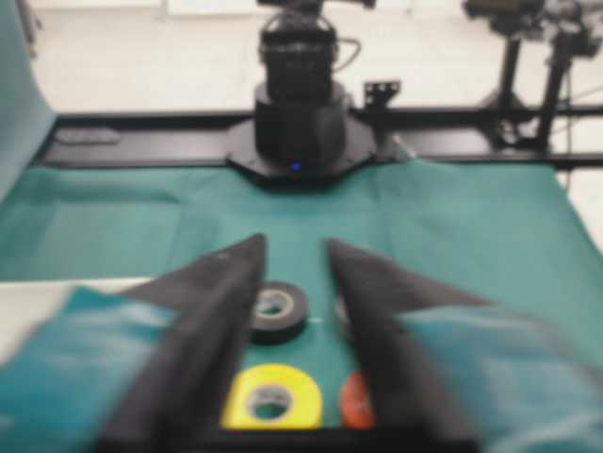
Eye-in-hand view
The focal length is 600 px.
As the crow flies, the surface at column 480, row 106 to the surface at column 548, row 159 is 18.1cm.
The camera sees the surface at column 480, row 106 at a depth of 95.3cm.
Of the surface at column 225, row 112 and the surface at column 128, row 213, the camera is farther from the surface at column 225, row 112.
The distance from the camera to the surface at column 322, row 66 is 75.9cm.
